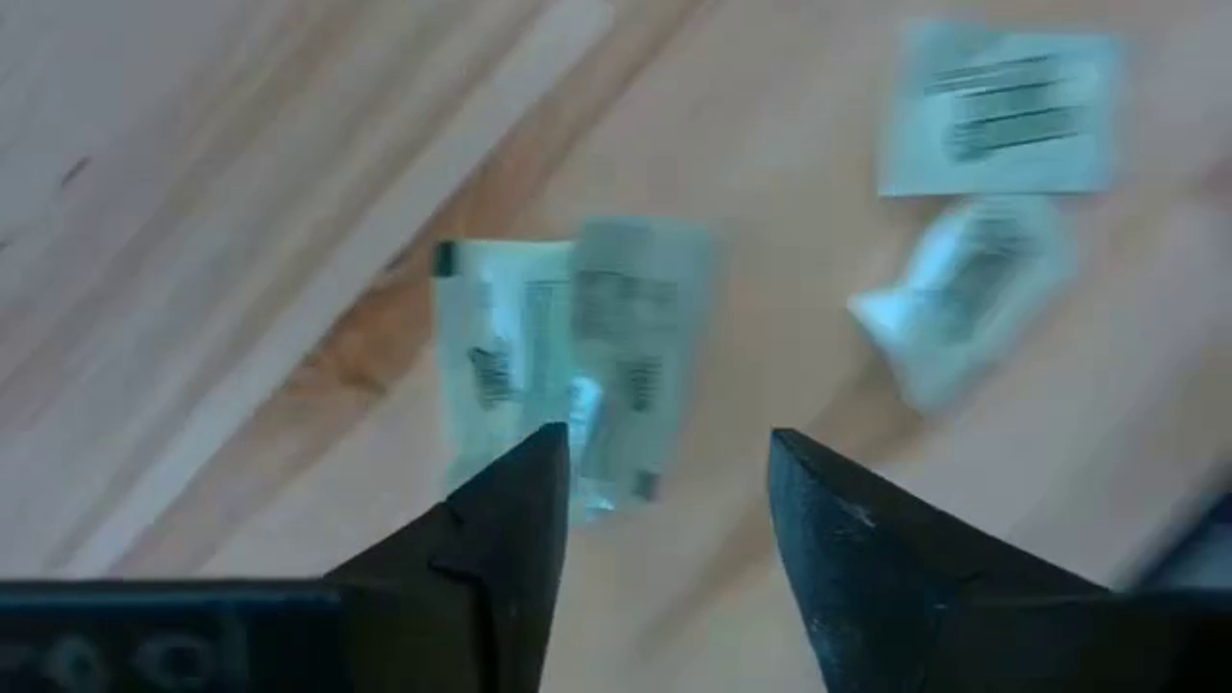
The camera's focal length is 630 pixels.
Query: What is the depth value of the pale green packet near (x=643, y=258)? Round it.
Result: 13 centimetres or so.
